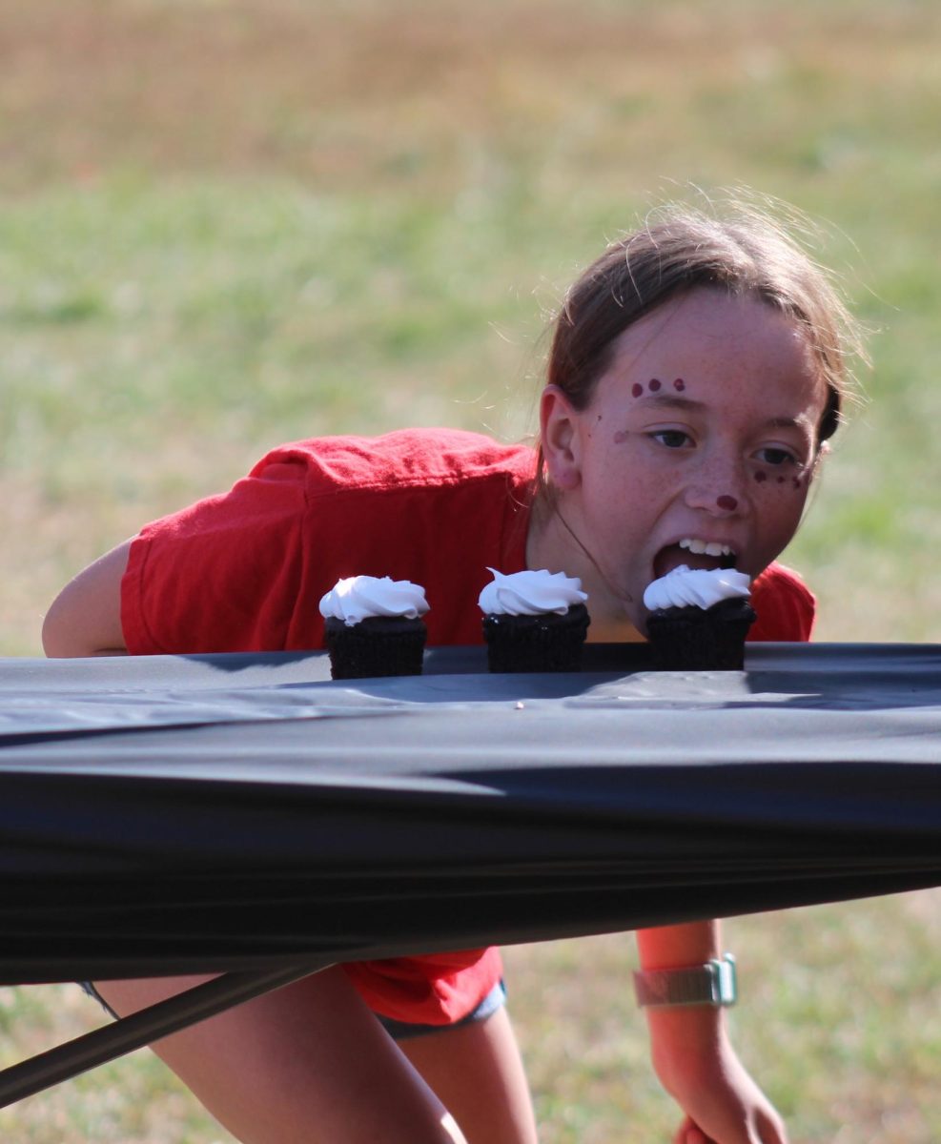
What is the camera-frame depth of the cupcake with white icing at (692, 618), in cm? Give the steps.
Opposite edges: (646, 618), (754, 618)
Physical size across the line of sight ≈ 6.8 cm
Size in pixels = 754 - 646 = 108 px
Focal length ≈ 10360 px
Depth = focal length · physical size / size in pixels = 10360 · 6.8 / 108 = 652.3 cm
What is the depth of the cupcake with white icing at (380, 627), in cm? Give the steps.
Opposite edges: (318, 608), (429, 608)
Physical size across the line of sight ≈ 6.9 cm
Size in pixels = 429 - 318 = 111 px
Depth = focal length · physical size / size in pixels = 10360 · 6.9 / 111 = 644.0 cm
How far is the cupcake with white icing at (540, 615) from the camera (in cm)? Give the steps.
Opposite edges: (482, 621), (590, 621)
Physical size across the line of sight ≈ 6.7 cm
Size in pixels = 590 - 482 = 108 px
Depth = focal length · physical size / size in pixels = 10360 · 6.7 / 108 = 642.7 cm
